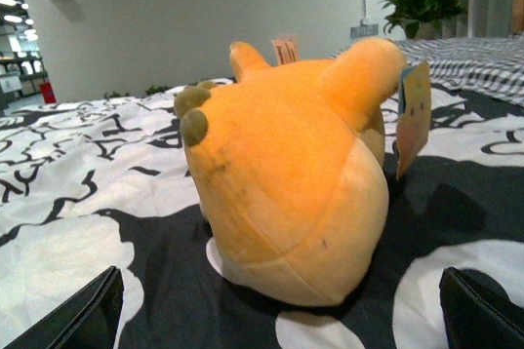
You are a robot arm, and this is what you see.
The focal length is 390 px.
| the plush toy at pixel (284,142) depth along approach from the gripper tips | 93 mm. |
